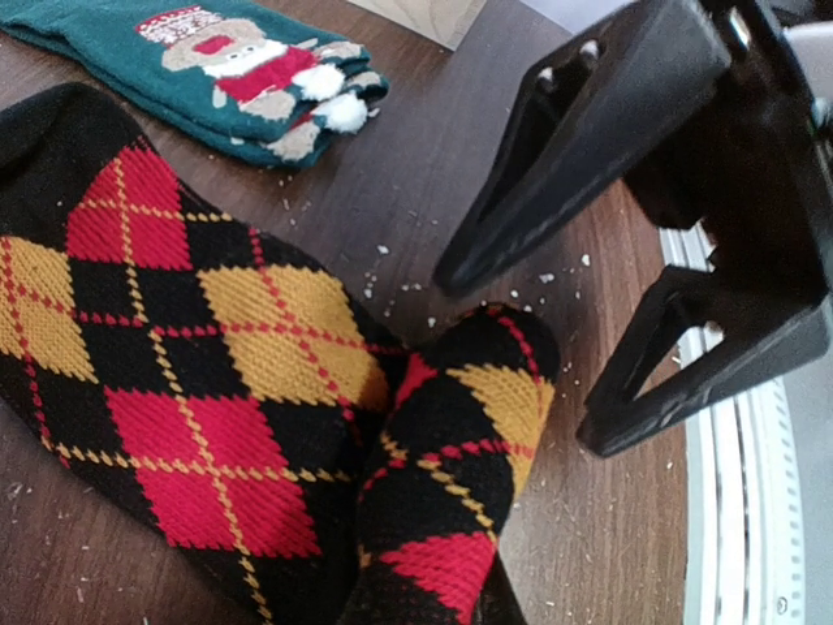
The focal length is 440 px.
Q1. What's the sideways correction so the jaws line up with the argyle sock at x=447, y=469 in cm?
A1. right by 0.2

Q2. Say whether the arm needs to shift left or right to align with the fabric at x=191, y=365.
A2. left

Q3. Along the approach direction, how far must the gripper still advance to reach the fabric at x=191, y=365 in cm? Just the number.
A3. 1.2

